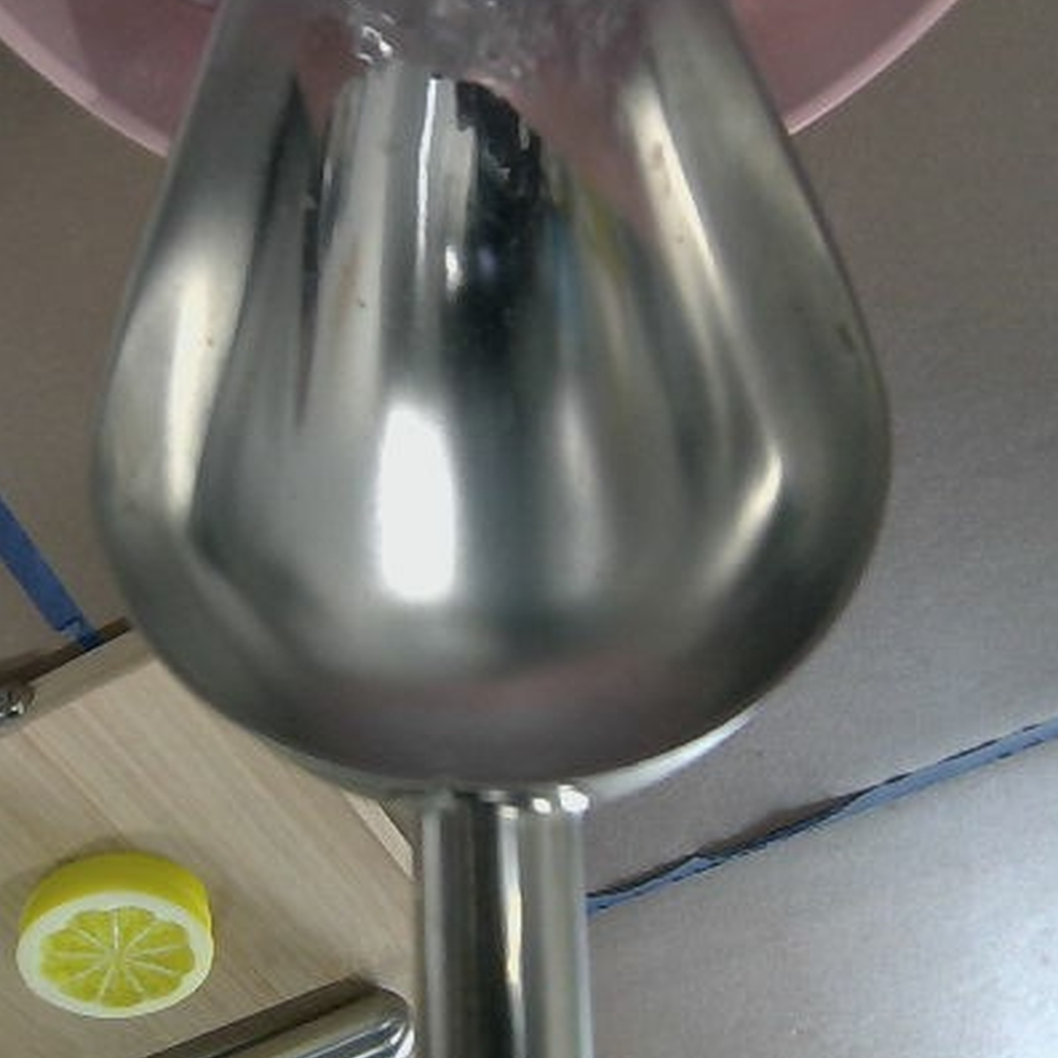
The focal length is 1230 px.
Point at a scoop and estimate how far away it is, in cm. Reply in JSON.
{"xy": [492, 426], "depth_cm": 11.7}
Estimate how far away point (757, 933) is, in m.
0.474
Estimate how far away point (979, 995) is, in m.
0.517
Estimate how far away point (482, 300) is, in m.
0.119
